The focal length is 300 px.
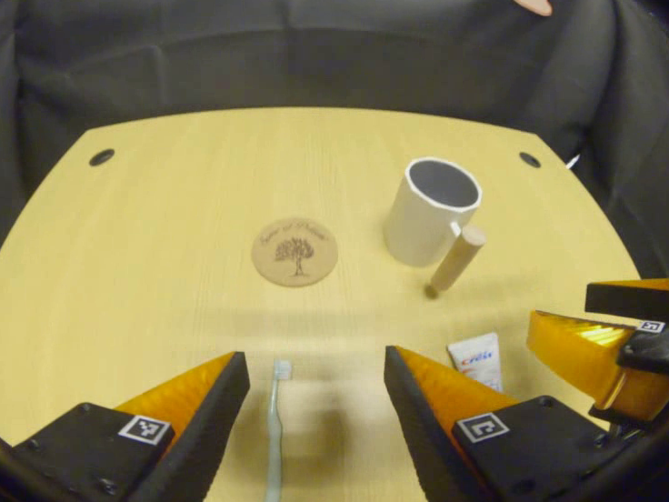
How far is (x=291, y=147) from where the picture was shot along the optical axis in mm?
469

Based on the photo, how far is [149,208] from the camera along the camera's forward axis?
35.1 cm

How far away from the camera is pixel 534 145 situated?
1.977ft

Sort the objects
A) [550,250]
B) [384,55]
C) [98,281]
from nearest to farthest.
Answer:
[98,281] → [550,250] → [384,55]

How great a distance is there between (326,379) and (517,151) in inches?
26.82

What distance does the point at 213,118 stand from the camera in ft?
1.733

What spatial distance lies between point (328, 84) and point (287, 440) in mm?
748

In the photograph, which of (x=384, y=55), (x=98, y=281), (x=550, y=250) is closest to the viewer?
(x=98, y=281)

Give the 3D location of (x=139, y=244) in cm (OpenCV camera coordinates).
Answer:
(-24.7, -0.6, 31.0)

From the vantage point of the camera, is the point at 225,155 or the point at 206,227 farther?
the point at 225,155

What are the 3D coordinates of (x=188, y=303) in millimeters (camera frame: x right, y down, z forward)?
(-151, 64, 272)

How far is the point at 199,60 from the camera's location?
492 mm

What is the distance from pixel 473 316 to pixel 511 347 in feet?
0.225

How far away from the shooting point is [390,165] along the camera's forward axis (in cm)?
45.6

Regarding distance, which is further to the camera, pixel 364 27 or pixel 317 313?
pixel 364 27

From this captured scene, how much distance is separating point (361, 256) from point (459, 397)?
24.5 centimetres

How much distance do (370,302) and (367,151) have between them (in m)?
0.316

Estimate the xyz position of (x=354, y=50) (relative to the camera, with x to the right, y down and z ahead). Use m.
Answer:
(0.054, -0.514, 0.512)

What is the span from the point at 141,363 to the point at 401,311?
0.904ft

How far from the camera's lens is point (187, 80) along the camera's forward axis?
0.532m

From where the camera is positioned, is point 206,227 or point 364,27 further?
point 364,27

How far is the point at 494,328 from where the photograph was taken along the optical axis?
0.290 meters

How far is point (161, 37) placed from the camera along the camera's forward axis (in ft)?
1.351
